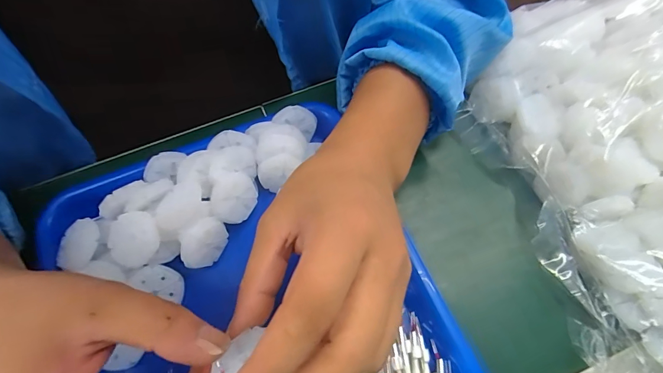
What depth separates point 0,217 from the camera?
26.1cm

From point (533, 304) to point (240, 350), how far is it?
8.40 inches

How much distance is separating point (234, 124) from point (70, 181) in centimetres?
14.4

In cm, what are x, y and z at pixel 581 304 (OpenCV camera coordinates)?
(17.7, 8.4, 26.6)

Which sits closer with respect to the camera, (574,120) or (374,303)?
(374,303)

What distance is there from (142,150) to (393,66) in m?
0.228

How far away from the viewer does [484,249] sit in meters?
0.298

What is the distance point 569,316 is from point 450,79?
188 millimetres

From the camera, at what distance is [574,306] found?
0.881ft

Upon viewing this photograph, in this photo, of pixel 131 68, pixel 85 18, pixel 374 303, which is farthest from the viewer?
pixel 131 68

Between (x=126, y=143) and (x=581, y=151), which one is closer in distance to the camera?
(x=581, y=151)

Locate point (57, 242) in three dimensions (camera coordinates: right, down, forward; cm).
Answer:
(-19.9, 4.1, 27.2)

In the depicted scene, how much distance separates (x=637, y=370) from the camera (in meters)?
0.238

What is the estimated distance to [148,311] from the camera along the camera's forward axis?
16.9cm

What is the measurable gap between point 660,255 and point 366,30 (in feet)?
0.815

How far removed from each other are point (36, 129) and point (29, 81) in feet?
0.173

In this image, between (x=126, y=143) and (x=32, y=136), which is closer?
(x=32, y=136)

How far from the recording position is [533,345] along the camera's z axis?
266 mm

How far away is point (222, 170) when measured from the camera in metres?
0.279

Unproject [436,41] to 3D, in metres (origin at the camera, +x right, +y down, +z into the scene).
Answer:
(0.072, -0.100, 0.258)

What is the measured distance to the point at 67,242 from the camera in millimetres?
270

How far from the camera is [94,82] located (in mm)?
288

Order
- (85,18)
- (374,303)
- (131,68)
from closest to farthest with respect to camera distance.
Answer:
1. (374,303)
2. (85,18)
3. (131,68)
